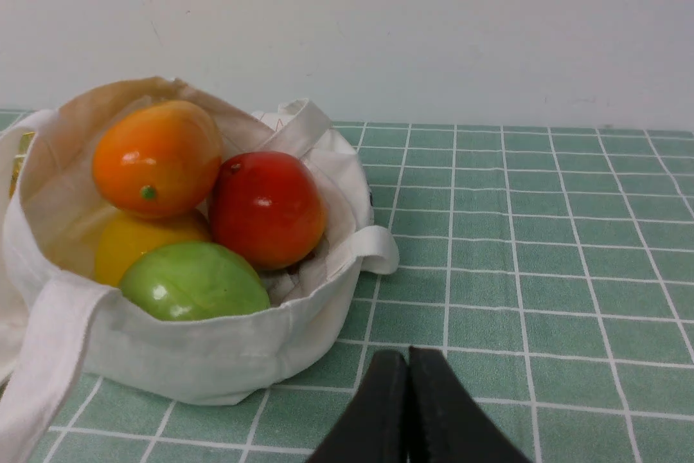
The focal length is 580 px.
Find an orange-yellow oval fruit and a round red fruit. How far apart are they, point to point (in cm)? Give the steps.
Orange-yellow oval fruit: at (157, 158), depth ≈ 29.4 cm
Round red fruit: at (267, 208), depth ≈ 35.1 cm
Difference across the image ≈ 4.9 cm
Depth difference = 35.1 - 29.4 = 5.7 cm
Straight-line distance = √(difference across the image² + depth difference²) = √(4.9² + 5.7²) = 7.5 cm
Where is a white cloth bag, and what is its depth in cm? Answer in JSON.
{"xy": [222, 350], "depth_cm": 26.0}
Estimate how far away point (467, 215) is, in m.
0.48
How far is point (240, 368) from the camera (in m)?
0.27
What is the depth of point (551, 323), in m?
0.37
